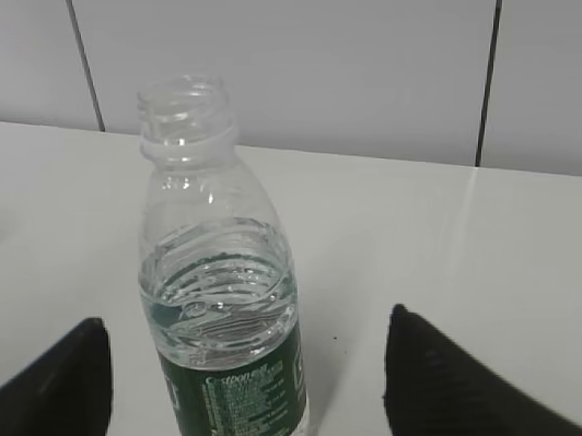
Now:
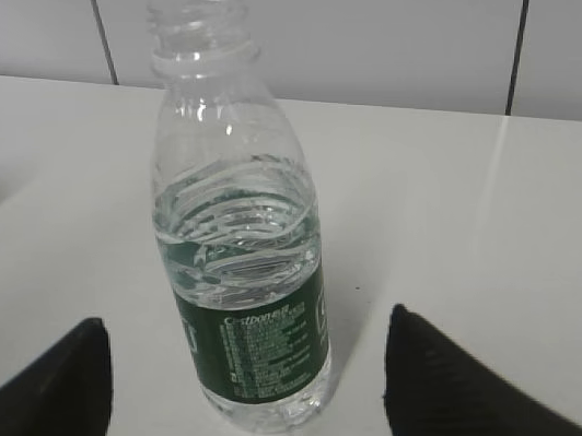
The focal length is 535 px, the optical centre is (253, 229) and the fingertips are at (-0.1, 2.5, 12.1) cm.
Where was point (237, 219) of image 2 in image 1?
[219, 280]
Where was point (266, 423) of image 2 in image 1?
out of view
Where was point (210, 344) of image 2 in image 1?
[192, 402]
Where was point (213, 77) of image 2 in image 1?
[198, 159]
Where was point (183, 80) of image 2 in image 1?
[170, 162]
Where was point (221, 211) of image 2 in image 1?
[204, 273]
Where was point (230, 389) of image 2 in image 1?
out of view
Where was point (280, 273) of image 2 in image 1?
[260, 334]
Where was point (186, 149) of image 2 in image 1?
[171, 215]
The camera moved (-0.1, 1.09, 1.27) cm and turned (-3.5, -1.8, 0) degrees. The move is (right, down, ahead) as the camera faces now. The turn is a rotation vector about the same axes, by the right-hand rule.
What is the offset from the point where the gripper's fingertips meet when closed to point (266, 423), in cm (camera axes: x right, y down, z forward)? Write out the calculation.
Same point in image 1: out of view, so can't triangulate
Estimated depth ≈ 22.8 cm
Right of the camera = (x − centre x) × depth / focal length = (266 − 253) × 22.8 / 535 = 0.6 cm
Down from the camera = (y − centre y) × depth / focal length = (423 − 229) × 22.8 / 535 = 8.3 cm
From the fingertips = (right, down, depth) − fingertips = (0.6, 8.3, 22.8) − (-0.1, 2.5, 12.1) = (0.7, 5.8, 10.7) cm
Between the fingers? no
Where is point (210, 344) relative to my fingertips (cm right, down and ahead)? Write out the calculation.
Same point in image 1: (192, 402)
Lens distortion: small, but the parallax is too slight for a reliable depth
Estimated depth ≈ 20.2 cm
Right of the camera = (x − centre x) × depth / focal length = (210 − 253) × 20.2 / 535 = -1.6 cm
Down from the camera = (y − centre y) × depth / focal length = (344 − 229) × 20.2 / 535 = 4.3 cm
From the fingertips = (right, down, depth) − fingertips = (-1.6, 4.3, 20.2) − (-0.1, 2.5, 12.1) = (-1.5, 1.8, 8.1) cm
Between the fingers? no
